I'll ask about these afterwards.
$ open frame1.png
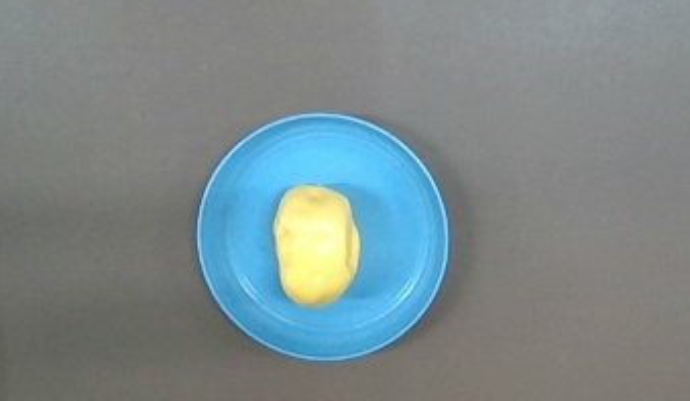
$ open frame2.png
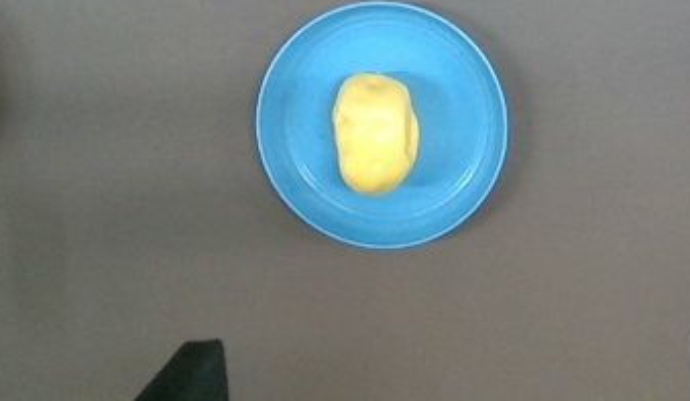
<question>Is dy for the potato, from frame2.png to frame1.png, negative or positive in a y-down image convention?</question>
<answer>Positive</answer>
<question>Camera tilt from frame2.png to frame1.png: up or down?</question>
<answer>Up</answer>
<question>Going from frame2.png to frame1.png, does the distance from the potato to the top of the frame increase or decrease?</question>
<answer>Increase</answer>
